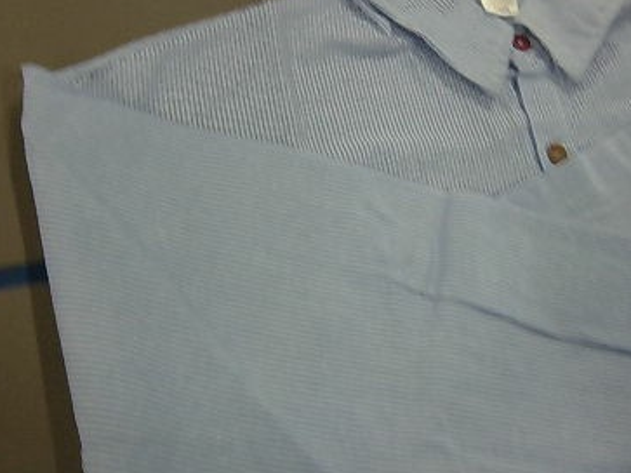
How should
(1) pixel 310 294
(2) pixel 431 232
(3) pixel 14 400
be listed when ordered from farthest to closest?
(2) pixel 431 232 > (1) pixel 310 294 > (3) pixel 14 400

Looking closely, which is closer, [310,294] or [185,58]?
[310,294]

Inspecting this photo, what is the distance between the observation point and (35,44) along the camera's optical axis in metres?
0.409

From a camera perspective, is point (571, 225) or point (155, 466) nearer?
point (155, 466)

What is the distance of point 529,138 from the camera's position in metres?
0.445

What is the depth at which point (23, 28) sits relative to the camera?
1.347 ft

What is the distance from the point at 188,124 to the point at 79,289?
10.0 cm

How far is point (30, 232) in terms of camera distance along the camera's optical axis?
37.9 centimetres

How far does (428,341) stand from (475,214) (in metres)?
0.075

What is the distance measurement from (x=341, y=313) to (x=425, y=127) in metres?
0.117

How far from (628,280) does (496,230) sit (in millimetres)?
78

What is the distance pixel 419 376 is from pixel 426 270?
0.054 metres

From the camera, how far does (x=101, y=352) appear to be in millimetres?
363

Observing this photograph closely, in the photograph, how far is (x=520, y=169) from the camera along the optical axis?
1.433 feet

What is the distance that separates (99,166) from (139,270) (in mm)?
56

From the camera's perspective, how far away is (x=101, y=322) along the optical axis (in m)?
0.367

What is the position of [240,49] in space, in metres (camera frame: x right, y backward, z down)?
(-0.040, -0.431, -0.100)

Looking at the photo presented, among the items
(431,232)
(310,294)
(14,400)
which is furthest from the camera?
(431,232)

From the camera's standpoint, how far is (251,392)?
1.213 feet

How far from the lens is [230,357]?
1.223 feet

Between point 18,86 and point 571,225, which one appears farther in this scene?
point 571,225

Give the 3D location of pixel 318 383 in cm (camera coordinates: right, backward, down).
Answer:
(0.2, -37.6, 6.8)

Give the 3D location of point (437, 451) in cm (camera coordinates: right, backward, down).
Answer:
(5.7, -37.7, 10.0)
